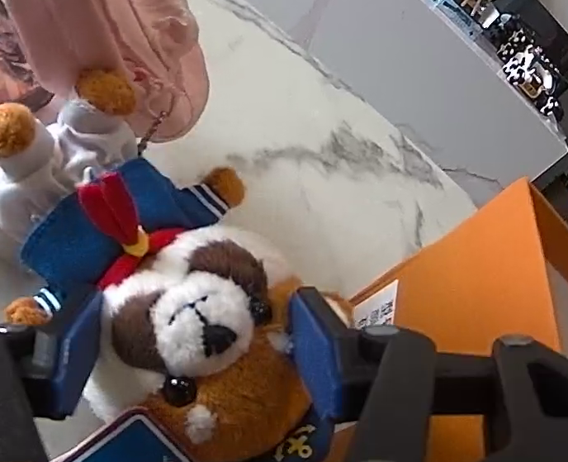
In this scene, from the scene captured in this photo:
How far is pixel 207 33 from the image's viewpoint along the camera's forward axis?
369 mm

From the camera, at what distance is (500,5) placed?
157.6cm

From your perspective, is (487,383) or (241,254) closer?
(487,383)

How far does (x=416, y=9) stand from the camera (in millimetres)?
1359

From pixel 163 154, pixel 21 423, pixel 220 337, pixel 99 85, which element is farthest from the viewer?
pixel 163 154

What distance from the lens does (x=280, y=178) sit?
1.084ft

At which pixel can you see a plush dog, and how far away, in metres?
(202,333), 0.127 metres

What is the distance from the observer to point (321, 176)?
1.178 ft

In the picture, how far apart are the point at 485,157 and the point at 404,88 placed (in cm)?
29.8

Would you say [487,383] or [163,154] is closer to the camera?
[487,383]

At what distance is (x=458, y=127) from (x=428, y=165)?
1123mm

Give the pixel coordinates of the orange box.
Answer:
[481, 299]

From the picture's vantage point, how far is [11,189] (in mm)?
156

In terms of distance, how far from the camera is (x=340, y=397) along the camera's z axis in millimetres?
99

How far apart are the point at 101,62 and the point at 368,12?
1329 mm

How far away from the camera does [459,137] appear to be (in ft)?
5.10

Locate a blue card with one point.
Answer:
(126, 449)

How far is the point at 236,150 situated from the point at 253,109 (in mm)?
46

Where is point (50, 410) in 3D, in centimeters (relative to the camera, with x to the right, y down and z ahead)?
(-3.7, 3.0, 9.2)

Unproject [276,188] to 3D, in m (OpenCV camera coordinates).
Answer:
(-0.004, -0.022, 0.323)
